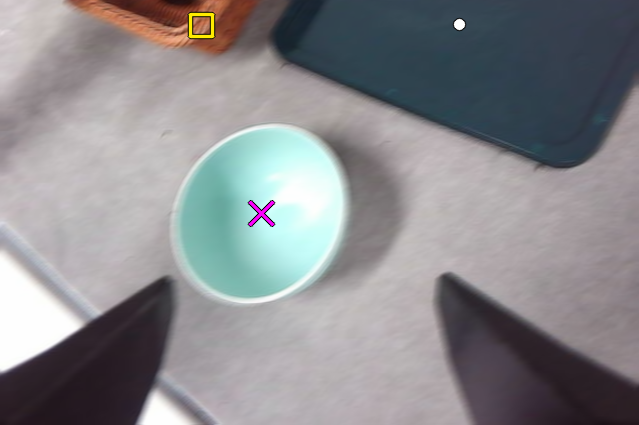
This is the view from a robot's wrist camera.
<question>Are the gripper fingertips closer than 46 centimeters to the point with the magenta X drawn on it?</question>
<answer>yes</answer>
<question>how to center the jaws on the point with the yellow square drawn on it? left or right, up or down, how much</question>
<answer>left by 8.1 centimeters, up by 4.2 centimeters</answer>
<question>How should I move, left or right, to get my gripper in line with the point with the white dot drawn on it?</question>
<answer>right</answer>
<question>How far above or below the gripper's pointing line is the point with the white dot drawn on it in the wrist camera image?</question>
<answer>up by 4.4 centimeters</answer>
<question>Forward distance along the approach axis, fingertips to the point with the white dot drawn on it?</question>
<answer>28.4 centimeters</answer>
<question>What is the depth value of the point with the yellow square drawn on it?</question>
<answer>38.2 centimeters</answer>
